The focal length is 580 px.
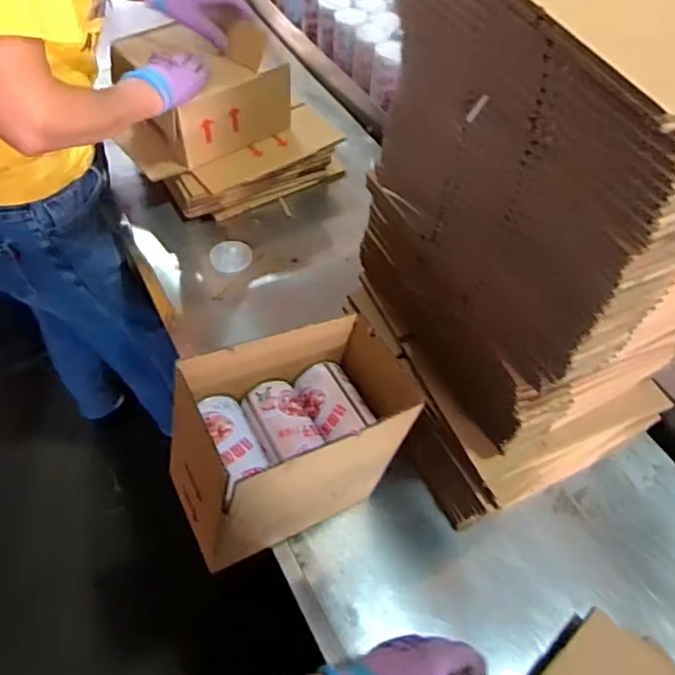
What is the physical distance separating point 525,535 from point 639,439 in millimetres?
205

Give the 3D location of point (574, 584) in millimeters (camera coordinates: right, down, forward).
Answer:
(257, 268, 624)

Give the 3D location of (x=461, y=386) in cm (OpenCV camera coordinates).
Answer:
(13.5, 5.3, 63.0)

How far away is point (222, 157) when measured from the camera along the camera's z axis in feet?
2.986

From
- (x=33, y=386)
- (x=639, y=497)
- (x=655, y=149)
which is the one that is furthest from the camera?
(x=33, y=386)

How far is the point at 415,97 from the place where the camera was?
1.777 ft

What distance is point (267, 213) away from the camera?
3.245ft

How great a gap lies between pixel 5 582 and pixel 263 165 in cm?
141.9

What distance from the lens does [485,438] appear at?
0.617 metres

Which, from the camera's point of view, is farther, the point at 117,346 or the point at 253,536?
the point at 117,346

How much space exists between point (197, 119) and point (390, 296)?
16.16 inches

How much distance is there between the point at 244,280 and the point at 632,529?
60.2 centimetres

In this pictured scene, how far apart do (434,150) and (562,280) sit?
18.4 cm

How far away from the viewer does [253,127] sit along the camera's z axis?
0.919 meters

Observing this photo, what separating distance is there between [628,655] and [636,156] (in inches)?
19.50

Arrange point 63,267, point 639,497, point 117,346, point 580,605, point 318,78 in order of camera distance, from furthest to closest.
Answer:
point 318,78 → point 117,346 → point 63,267 → point 639,497 → point 580,605

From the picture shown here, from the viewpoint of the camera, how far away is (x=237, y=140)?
0.908 metres

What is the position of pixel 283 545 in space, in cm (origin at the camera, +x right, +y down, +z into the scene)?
(-5.8, 22.2, 61.7)

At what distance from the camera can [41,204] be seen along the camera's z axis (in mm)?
770

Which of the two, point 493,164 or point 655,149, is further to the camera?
point 493,164

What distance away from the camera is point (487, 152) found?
1.559 feet

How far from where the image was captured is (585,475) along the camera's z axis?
0.709 meters
